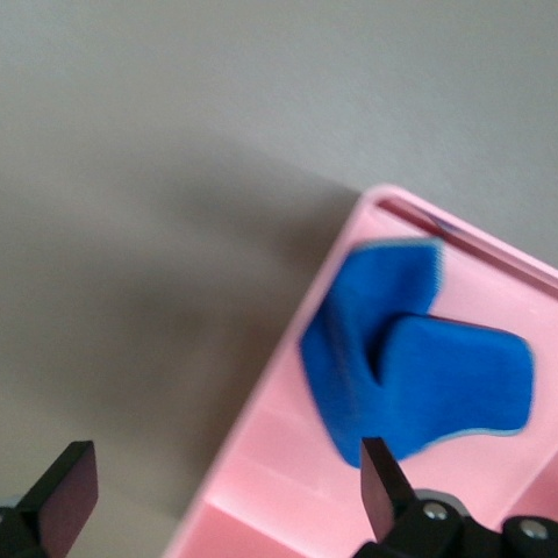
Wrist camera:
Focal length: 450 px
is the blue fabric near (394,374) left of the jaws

No

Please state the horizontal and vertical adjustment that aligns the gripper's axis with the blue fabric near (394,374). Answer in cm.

10 cm right, then 2 cm down

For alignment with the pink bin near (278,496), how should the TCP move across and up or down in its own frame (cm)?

3 cm right, then 15 cm down

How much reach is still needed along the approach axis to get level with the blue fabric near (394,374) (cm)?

14 cm

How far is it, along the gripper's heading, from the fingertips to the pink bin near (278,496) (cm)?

21 cm

